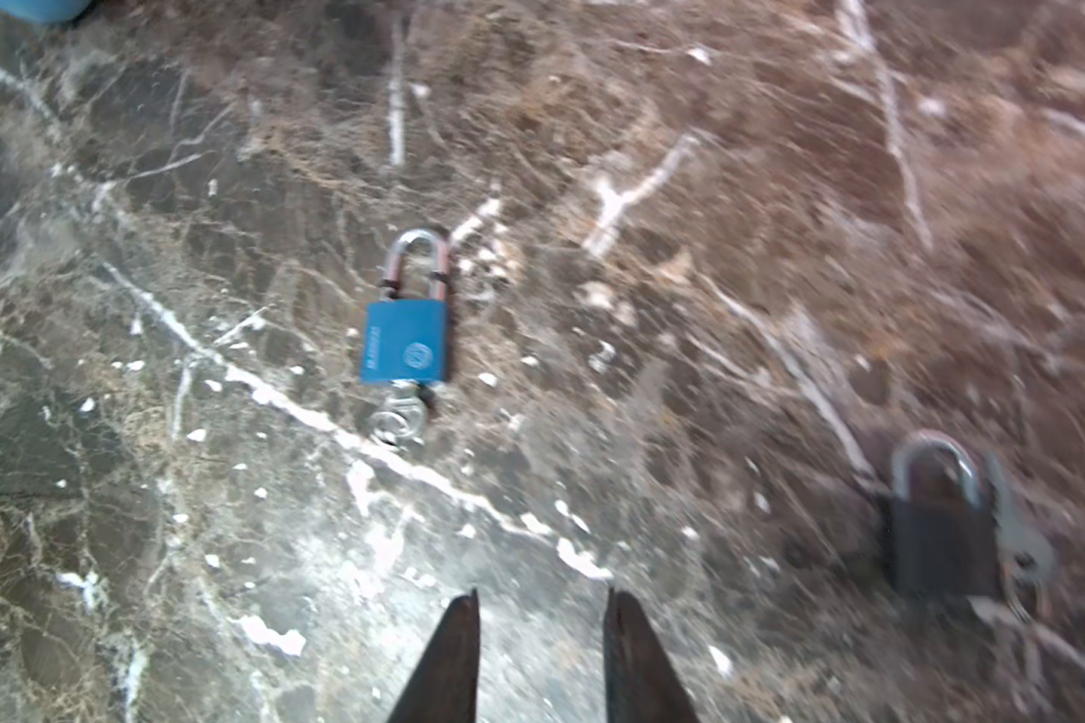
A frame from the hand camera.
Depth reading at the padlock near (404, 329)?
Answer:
Roughly 0.222 meters
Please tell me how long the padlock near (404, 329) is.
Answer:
Roughly 0.073 meters
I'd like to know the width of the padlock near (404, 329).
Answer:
Roughly 0.035 meters
